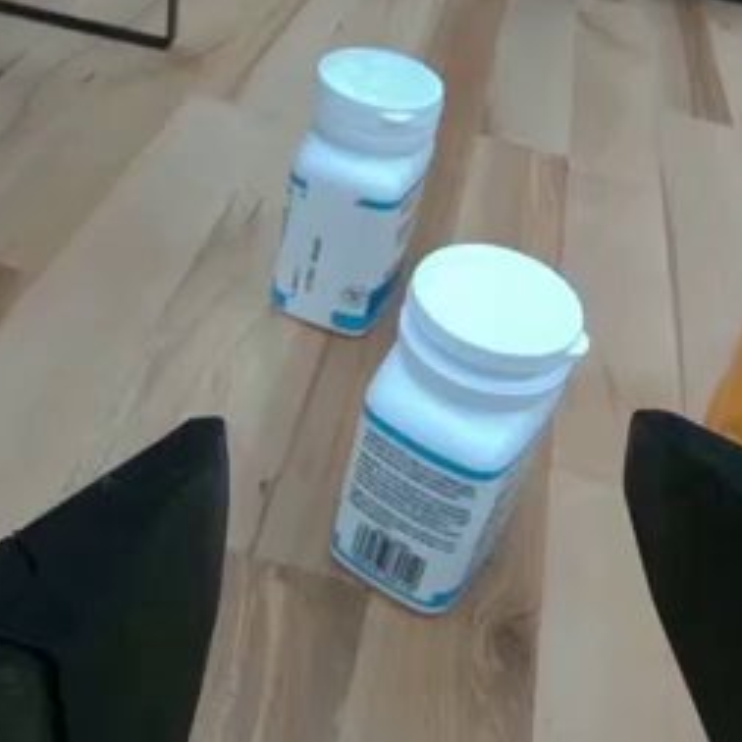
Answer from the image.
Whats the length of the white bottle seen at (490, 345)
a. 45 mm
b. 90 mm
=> b.
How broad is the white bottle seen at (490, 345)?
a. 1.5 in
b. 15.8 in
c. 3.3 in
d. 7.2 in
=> a.
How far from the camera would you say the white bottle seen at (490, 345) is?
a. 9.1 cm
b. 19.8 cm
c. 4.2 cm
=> b.
